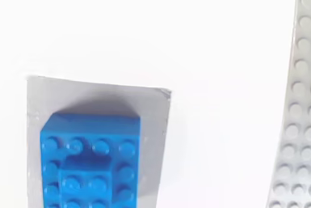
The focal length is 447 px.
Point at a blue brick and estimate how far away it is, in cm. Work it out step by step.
Pixel: (91, 168)
Edge pixels: (41, 167), (138, 170)
Size in the image = sqrt((138 - 41)^2 + (170 - 167)^2) = 97 px
Real size ≈ 3.1 cm
Depth = focal length * real size / size in the image = 447 * 3.1 / 97 = 14.3 cm
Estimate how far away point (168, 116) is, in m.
0.156
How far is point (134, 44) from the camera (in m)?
0.147
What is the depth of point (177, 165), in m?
0.163
